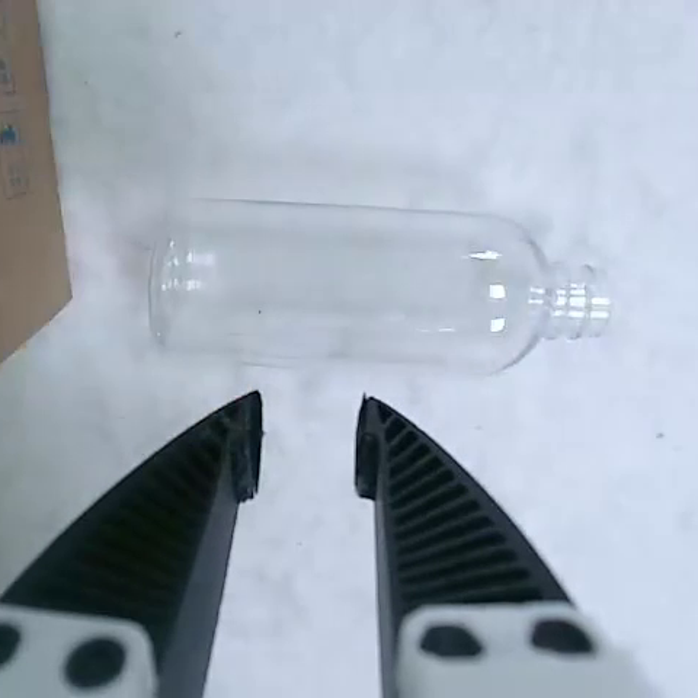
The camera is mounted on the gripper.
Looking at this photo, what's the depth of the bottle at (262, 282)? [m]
0.194 m

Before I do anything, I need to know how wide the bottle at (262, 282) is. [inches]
1.8 in

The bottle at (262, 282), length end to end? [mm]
135 mm

